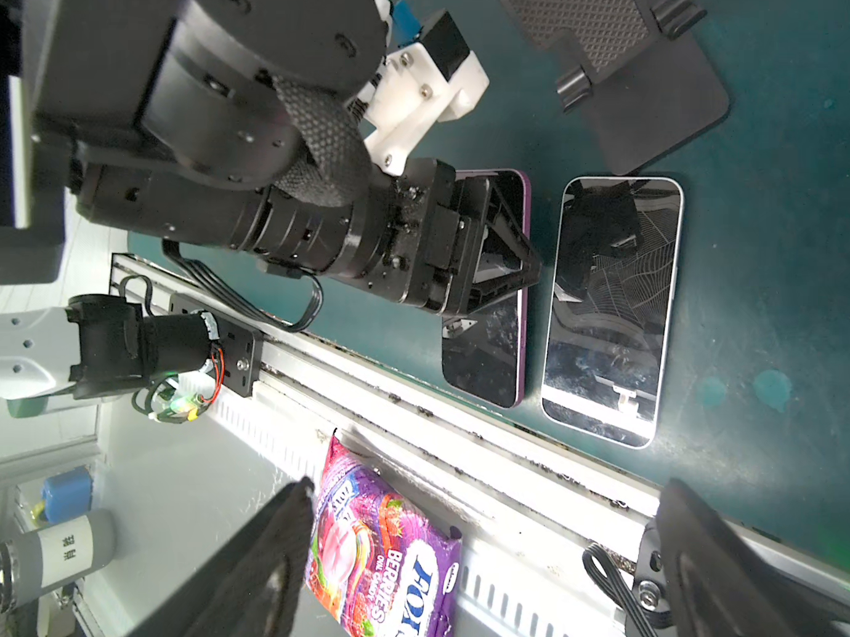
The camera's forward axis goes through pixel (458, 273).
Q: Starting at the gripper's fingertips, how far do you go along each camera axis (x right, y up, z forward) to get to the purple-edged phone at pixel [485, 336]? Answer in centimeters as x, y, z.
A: (0.2, 0.4, 20.2)
